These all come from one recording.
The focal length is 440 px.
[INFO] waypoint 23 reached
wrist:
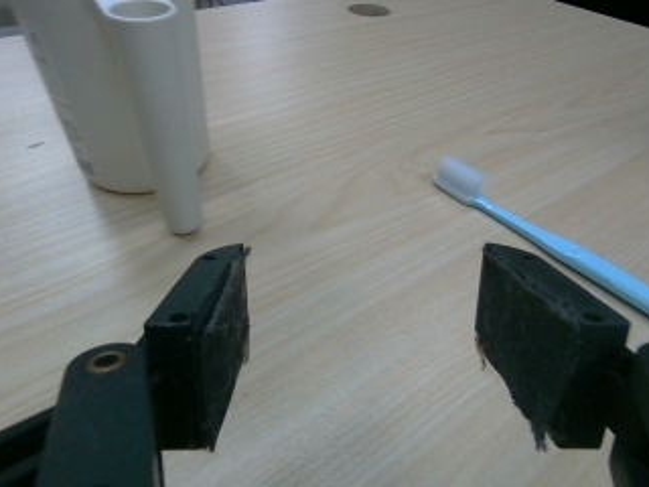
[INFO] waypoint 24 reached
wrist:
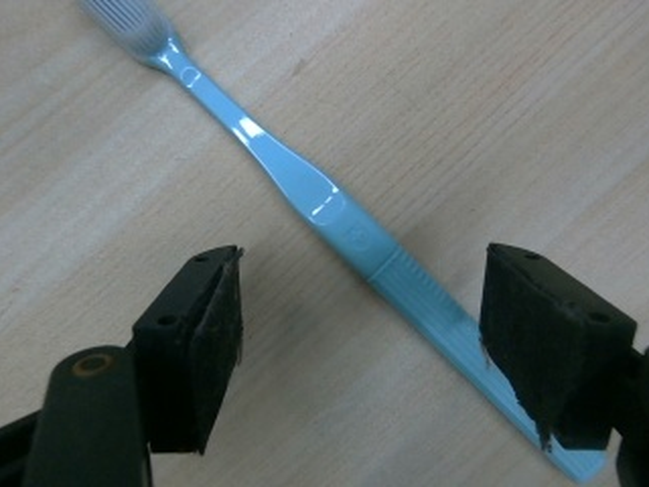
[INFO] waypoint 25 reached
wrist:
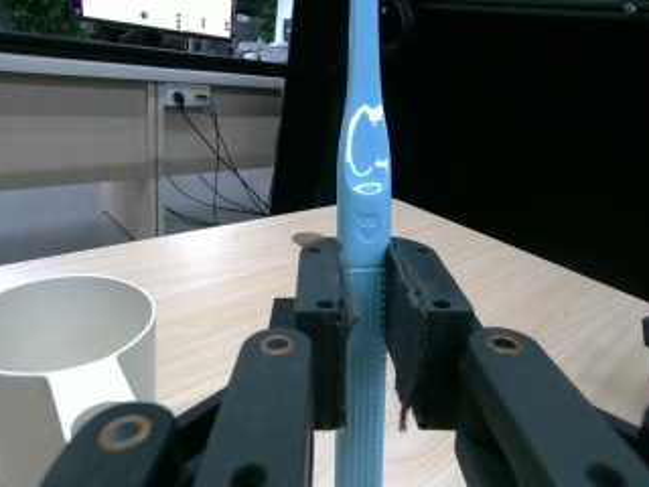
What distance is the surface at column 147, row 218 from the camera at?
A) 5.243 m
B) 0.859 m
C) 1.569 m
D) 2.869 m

C

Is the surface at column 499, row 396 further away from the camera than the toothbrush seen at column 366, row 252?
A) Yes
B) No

B

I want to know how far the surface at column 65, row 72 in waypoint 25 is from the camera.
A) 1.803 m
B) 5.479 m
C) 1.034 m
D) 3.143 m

C

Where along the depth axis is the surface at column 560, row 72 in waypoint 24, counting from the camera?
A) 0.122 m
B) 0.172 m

A

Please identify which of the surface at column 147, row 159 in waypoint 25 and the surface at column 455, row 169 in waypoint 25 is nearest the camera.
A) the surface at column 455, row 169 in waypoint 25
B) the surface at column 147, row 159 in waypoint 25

A

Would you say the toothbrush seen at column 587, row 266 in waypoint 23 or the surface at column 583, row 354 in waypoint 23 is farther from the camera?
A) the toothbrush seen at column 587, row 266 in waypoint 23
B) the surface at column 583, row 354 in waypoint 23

A

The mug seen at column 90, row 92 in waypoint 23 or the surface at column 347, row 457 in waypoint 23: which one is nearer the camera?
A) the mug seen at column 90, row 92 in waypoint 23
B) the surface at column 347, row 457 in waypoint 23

B

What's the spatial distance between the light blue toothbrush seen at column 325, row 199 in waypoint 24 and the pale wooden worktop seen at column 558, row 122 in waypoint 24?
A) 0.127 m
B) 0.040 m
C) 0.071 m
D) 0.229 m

C

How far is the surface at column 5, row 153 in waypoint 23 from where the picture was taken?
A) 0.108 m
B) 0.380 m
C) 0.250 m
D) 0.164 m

C

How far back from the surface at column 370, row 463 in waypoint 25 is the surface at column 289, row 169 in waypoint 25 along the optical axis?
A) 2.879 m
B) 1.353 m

B

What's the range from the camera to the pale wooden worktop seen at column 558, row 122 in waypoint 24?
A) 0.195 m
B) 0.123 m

B

